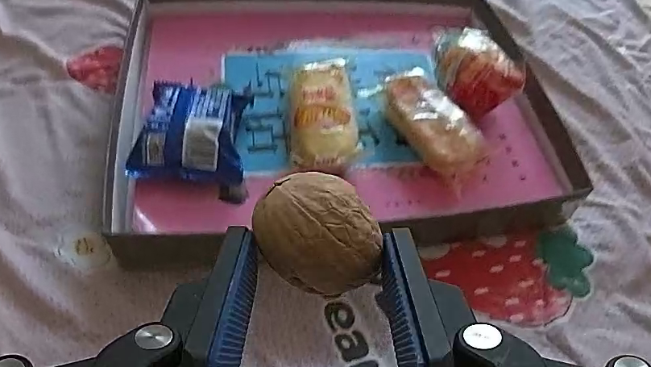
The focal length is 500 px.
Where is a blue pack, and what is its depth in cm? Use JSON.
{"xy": [187, 138], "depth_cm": 29.3}
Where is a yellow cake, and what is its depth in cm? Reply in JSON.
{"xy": [324, 114], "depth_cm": 31.7}
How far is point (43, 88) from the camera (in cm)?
33.9
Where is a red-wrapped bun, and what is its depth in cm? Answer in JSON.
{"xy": [481, 65], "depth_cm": 34.1}
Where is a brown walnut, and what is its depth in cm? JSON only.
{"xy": [317, 243], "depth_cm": 11.2}
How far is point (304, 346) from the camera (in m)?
0.25
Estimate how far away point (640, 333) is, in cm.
25.0
